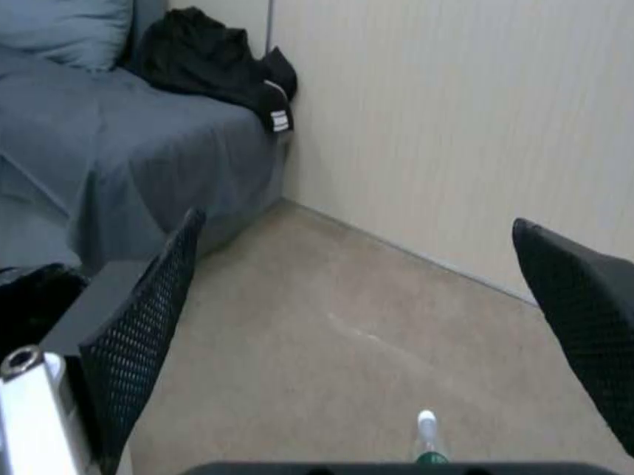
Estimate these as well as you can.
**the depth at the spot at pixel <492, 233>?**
roughly 106.2 centimeters

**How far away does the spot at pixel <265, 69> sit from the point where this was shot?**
roughly 120.3 centimeters

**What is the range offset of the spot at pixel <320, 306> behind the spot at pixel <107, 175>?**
roughly 26.9 centimeters

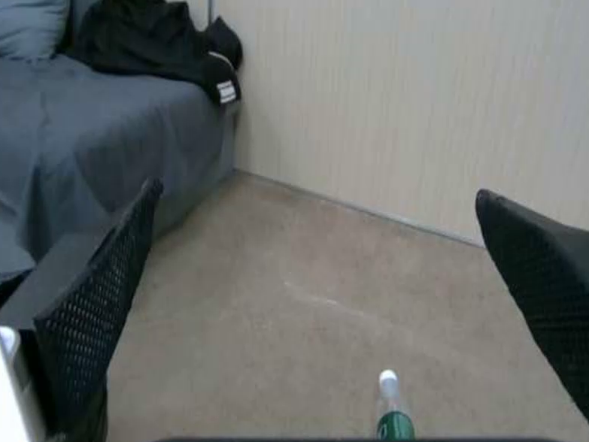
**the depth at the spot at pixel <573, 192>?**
roughly 97.7 centimeters

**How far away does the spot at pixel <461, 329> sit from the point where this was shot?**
roughly 82.3 centimeters

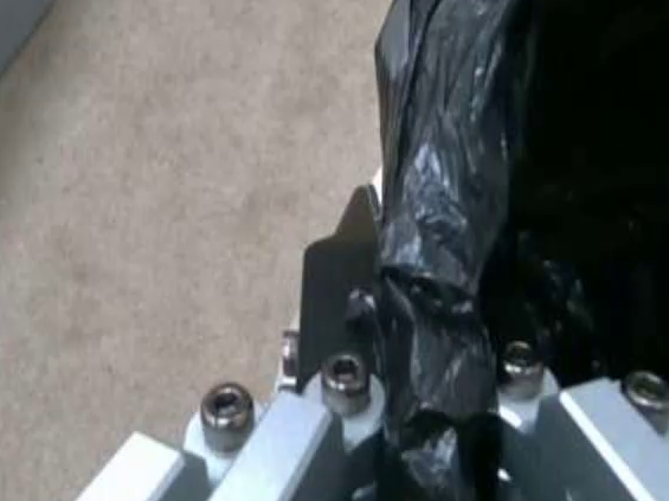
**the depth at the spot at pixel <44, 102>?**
roughly 62.7 centimeters

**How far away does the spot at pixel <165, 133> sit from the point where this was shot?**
roughly 58.4 centimeters

